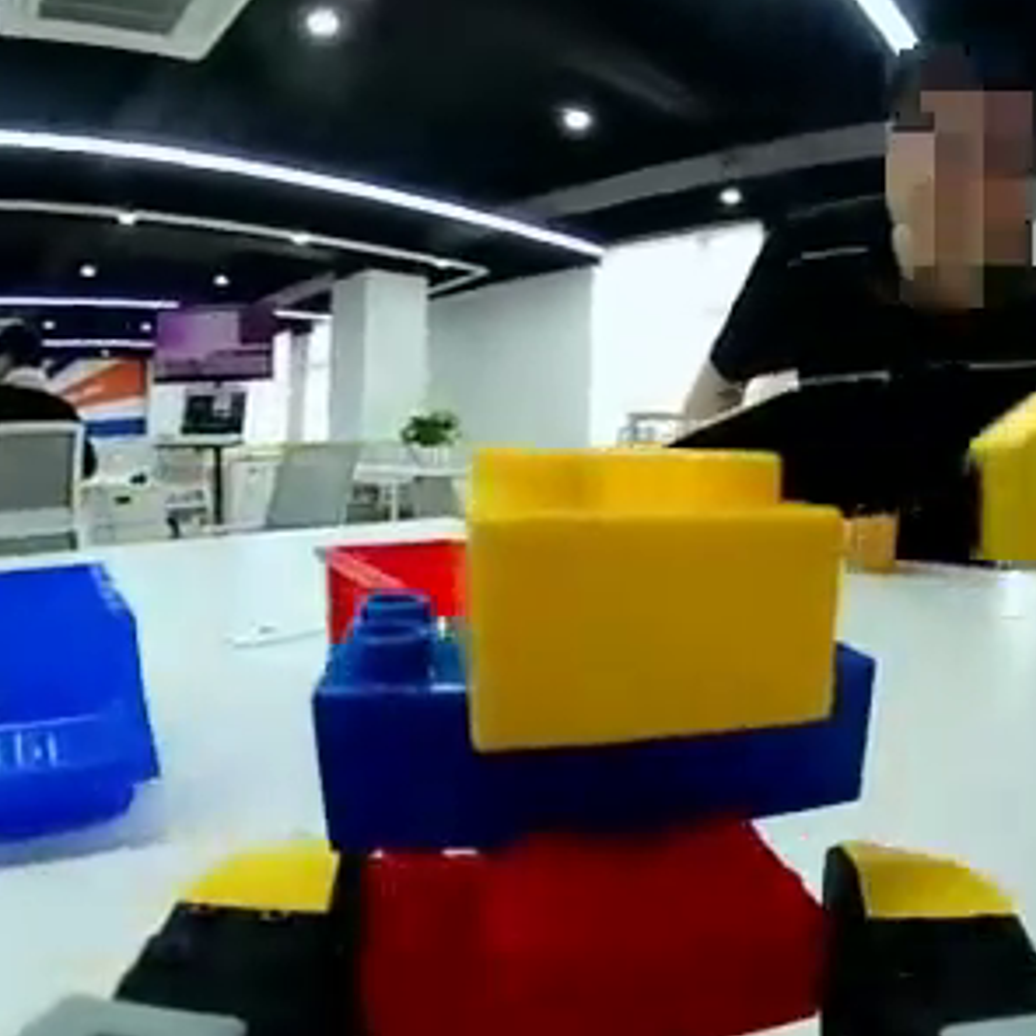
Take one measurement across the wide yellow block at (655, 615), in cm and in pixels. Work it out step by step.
Real size ≈ 3.2 cm
Edges: (652, 449), (658, 736)
Apparent size = sqrt((658 - 652)^2 + (736 - 449)^2) = 287 px
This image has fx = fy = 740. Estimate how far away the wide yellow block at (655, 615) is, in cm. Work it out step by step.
Distance = focal length * real size / apparent size = 740 * 3.2 / 287 = 8.3 cm
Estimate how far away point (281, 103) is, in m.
3.228
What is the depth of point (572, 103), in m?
3.565
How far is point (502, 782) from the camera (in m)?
0.080
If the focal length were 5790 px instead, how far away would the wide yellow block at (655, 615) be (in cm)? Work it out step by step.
Distance = focal length * real size / apparent size = 5790 * 3.2 / 287 = 64.6 cm
